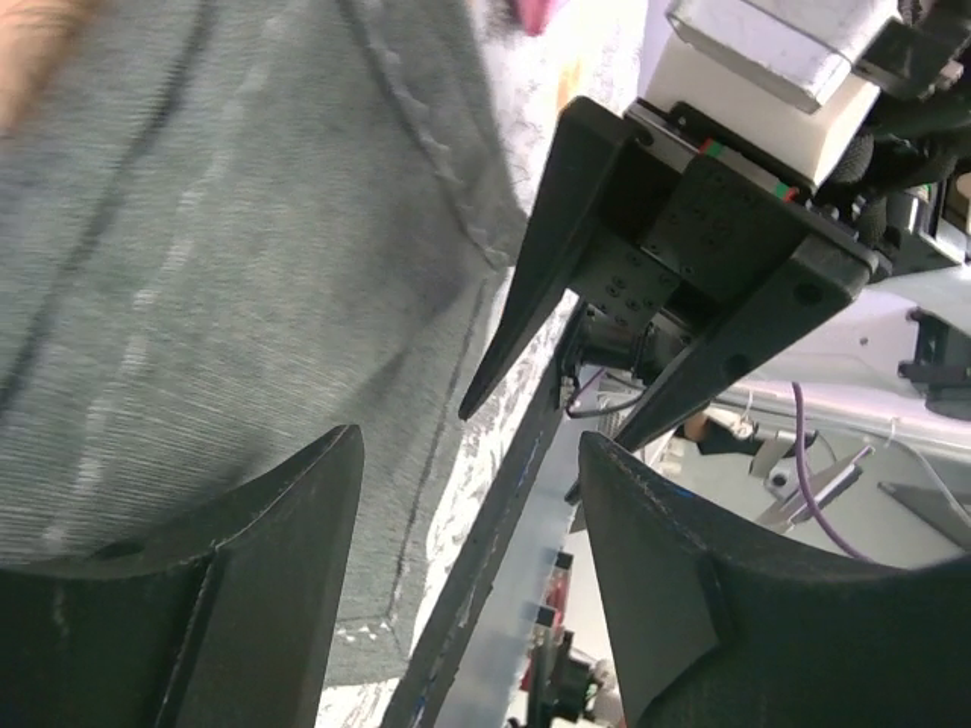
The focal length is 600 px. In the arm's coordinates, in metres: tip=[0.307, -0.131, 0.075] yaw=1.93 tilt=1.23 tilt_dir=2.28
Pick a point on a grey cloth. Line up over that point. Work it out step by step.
Grey cloth: pixel (261, 220)
Going straight down, the gripper lands at: (270, 393)
Gap right in the picture ≈ 0.010 m
Gap up in the picture ≈ 0.046 m
Picture right, in the arm's axes = (cos(yaw), sin(yaw)) = (cos(1.93), sin(1.93)) = (-0.352, 0.936)
Picture up, in the arm's axes = (-sin(yaw), cos(yaw)) = (-0.936, -0.352)
Move = gap right * picture right + gap up * picture up = 0.010 * (-0.352, 0.936) + 0.046 * (-0.936, -0.352) = (-0.047, -0.007) m
Target = tip + move = (0.307, -0.131) + (-0.047, -0.007) = (0.260, -0.138) m
Distance to move = sqrt((-0.047)^2 + (-0.007)^2) = 0.048 m
Lined up to begin with (within 0.02 m)? 0.048 >= 0.02, so no
